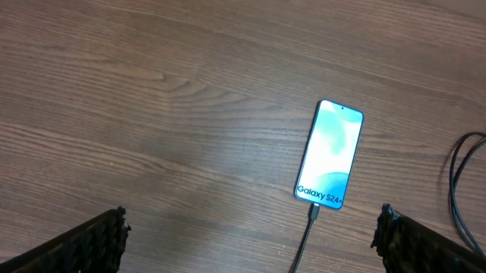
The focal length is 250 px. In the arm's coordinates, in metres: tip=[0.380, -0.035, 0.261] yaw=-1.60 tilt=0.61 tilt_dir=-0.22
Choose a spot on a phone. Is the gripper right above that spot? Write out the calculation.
Phone: pixel (321, 186)
Going straight down, the gripper lands at: (217, 186)
Error right in the image ≈ 0.153 m
Error up in the image ≈ 0.000 m
Image right, in the arm's axes = (cos(yaw), sin(yaw)) = (cos(-1.60), sin(-1.60)) = (-0.029, -1.000)
Image up, in the arm's axes = (-sin(yaw), cos(yaw)) = (1.000, -0.029)
Move = error right × image right + error up × image up = 0.153 × (-0.029, -1.000) + 0.000 × (1.000, -0.029) = (-0.004, -0.153) m
Target = tip + move = (0.380, -0.035) + (-0.004, -0.153) = (0.376, -0.188) m
Distance to move = √((-0.004)² + (-0.153)²) = 0.153 m
Lined up (within 0.02 m)? 0.153 ≥ 0.02, so no
